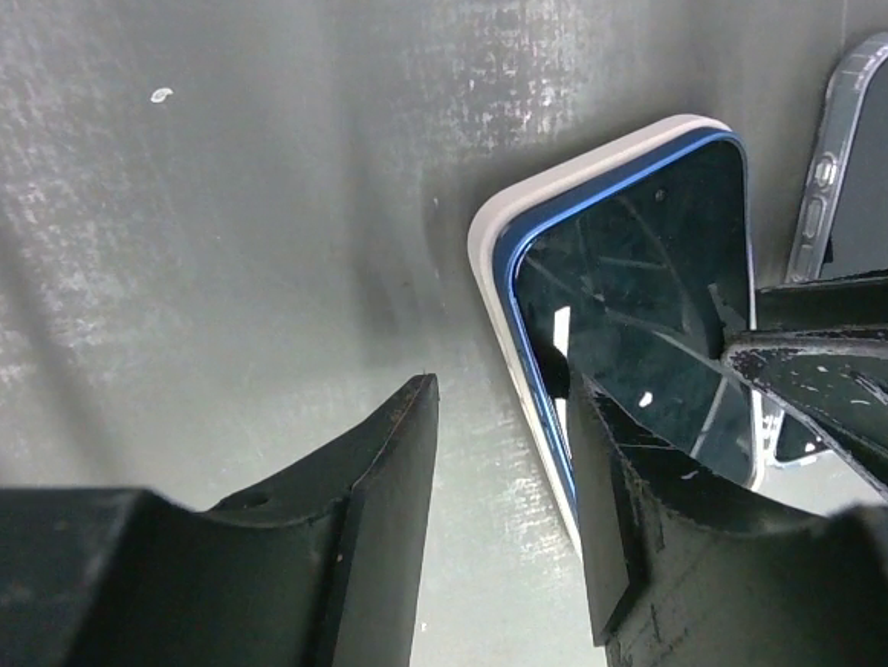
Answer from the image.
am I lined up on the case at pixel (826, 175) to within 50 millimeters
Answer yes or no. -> no
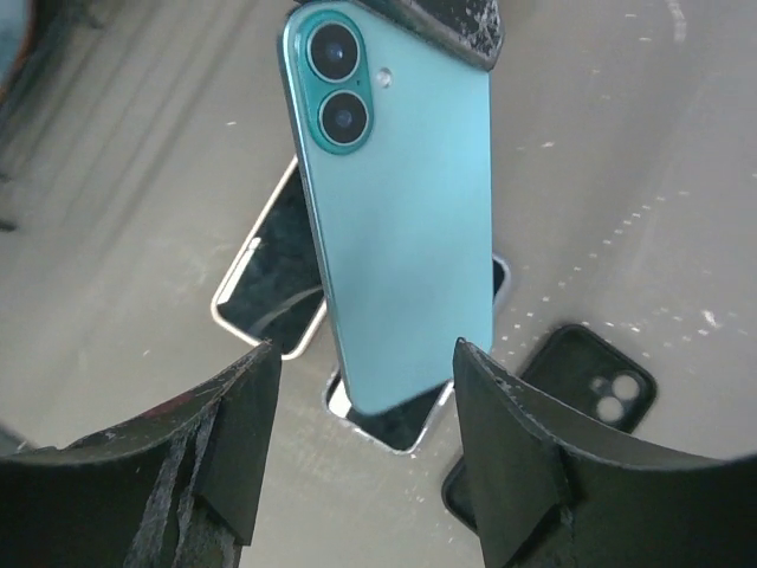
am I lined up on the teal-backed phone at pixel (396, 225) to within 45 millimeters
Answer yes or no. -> yes
